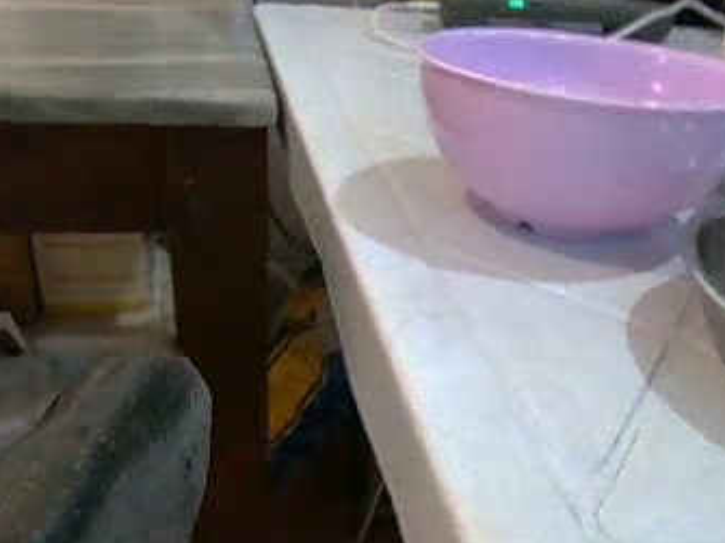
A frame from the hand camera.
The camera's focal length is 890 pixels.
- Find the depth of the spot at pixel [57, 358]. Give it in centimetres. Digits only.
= 104.7
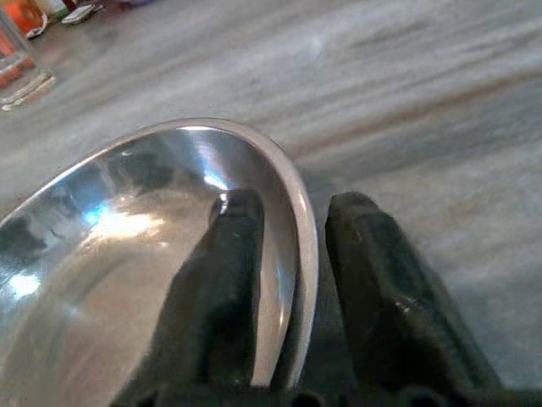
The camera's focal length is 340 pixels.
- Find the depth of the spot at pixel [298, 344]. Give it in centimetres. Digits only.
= 7.2
